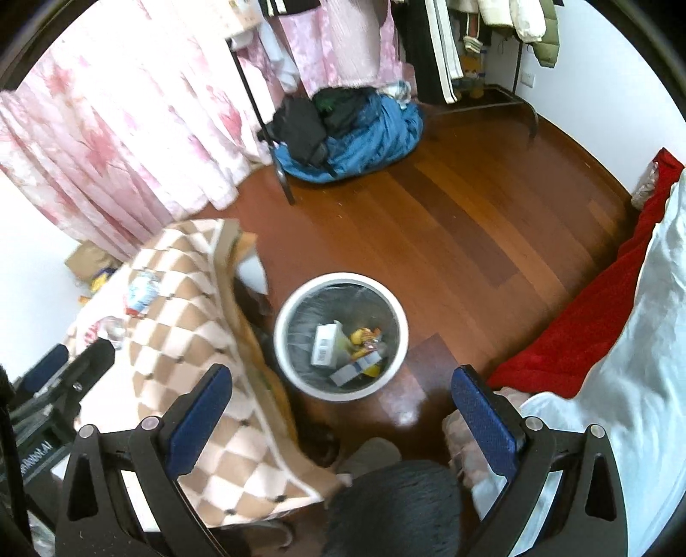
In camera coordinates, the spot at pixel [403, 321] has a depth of 19 inches.
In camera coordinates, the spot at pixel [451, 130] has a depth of 41 inches.
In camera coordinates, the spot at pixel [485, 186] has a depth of 35 inches.
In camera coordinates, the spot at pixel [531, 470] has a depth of 2 inches.
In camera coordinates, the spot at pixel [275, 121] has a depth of 37 inches.
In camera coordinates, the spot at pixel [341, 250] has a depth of 35 inches.
